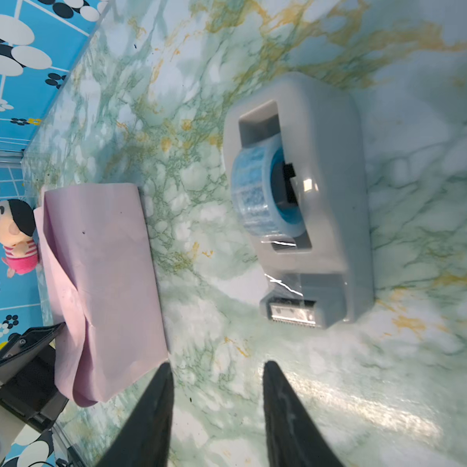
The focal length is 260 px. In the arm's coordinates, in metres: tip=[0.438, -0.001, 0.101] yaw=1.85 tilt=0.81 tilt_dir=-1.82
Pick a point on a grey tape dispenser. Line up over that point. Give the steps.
Grey tape dispenser: pixel (293, 132)
Where the gripper would land: (278, 330)
Offset right in the image ≈ 0.010 m
Offset up in the image ≈ 0.088 m
Image right, in the arm's axes = (cos(yaw), sin(yaw)) = (cos(1.85), sin(1.85)) = (-0.276, 0.961)
Image up, in the arm's axes = (-sin(yaw), cos(yaw)) = (-0.961, -0.276)
Move = offset right · image right + offset up · image up = 0.010 · (-0.276, 0.961) + 0.088 · (-0.961, -0.276) = (-0.087, -0.015) m
Target = tip + move = (0.438, -0.001) + (-0.087, -0.015) = (0.351, -0.016) m
Length of the move = √((-0.087)² + (-0.015)²) = 0.088 m
Lined up before moving (within 0.02 m)? 0.088 ≥ 0.02, so no
